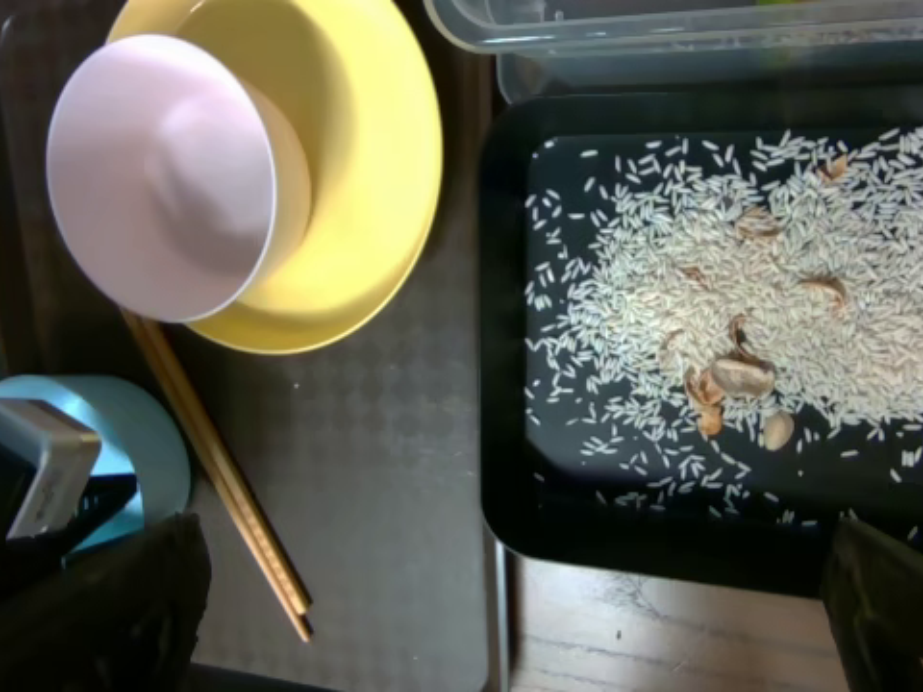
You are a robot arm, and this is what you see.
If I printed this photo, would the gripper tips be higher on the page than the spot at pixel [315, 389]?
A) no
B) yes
A

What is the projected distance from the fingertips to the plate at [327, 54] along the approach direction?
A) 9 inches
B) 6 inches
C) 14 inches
A

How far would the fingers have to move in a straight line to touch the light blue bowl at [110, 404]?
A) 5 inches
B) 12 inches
B

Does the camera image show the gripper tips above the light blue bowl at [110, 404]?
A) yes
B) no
B

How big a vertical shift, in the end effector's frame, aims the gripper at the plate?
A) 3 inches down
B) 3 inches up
B

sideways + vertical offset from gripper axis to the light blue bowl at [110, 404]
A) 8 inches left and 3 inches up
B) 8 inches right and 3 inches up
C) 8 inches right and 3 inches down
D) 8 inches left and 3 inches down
D

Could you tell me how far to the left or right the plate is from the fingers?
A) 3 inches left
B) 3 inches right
A

